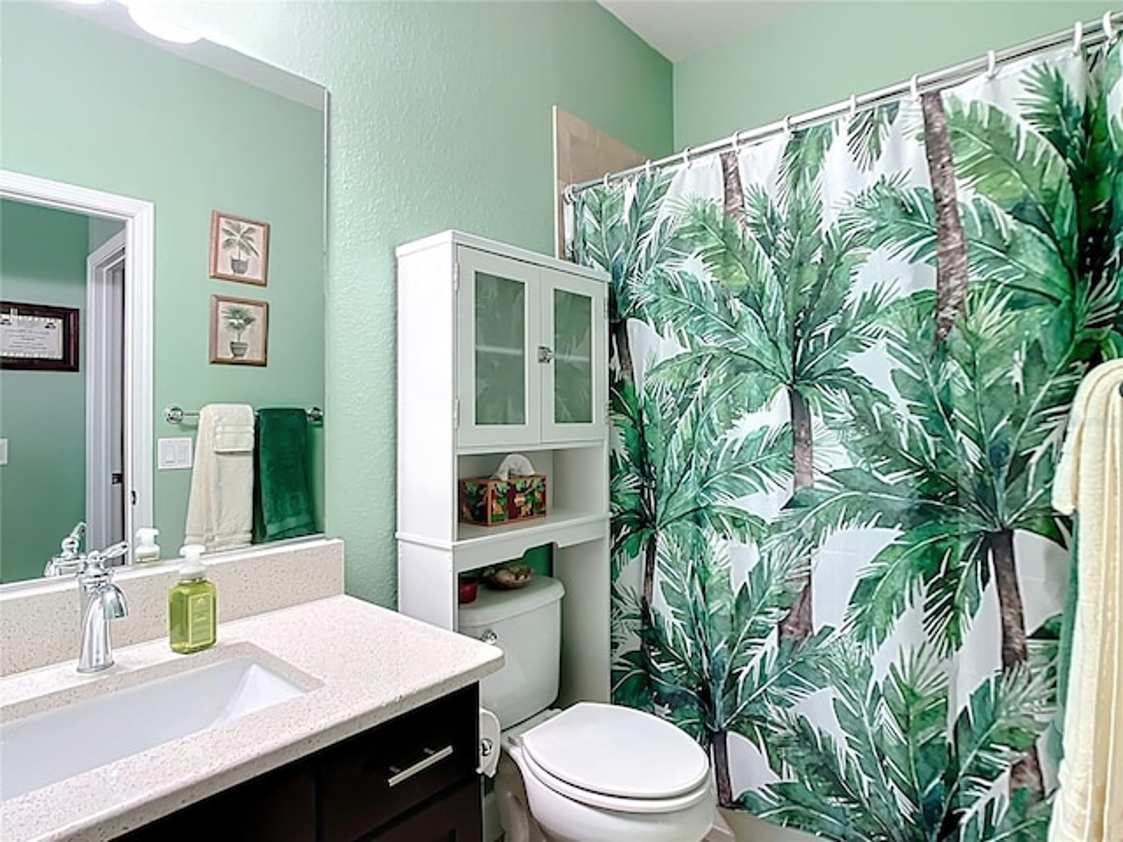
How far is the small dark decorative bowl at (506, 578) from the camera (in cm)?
175.2
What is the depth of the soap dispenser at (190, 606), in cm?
108.6
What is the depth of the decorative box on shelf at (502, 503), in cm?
168.0
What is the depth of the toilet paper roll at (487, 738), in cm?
136.2
